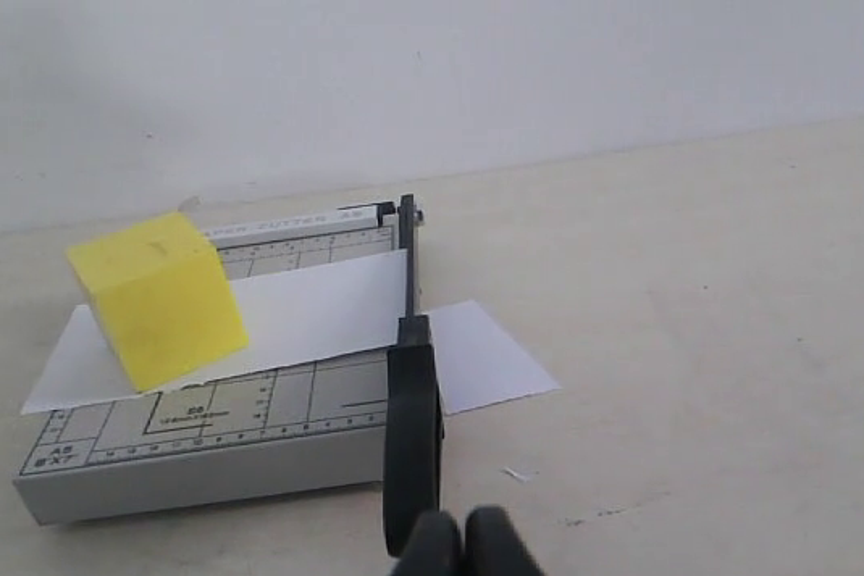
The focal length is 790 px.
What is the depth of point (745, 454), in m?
0.372
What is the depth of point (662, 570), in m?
0.326
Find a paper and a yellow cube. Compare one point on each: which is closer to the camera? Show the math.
Paper: at (485, 370), depth ≈ 44.9 cm
Yellow cube: at (159, 291), depth ≈ 38.8 cm
Comparison: 38.8 < 44.9
Closer: yellow cube
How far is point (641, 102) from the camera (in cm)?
64.5
